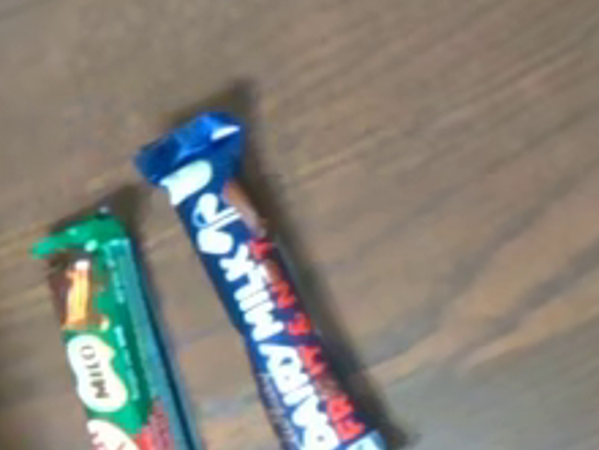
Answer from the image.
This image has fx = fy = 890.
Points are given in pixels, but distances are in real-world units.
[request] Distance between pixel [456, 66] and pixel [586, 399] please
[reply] Roughly 12.7 centimeters.
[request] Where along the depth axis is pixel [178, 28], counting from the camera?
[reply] Roughly 34.9 centimeters.
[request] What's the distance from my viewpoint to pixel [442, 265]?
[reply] Roughly 31.7 centimeters.
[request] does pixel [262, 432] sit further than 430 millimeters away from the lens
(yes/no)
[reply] No.
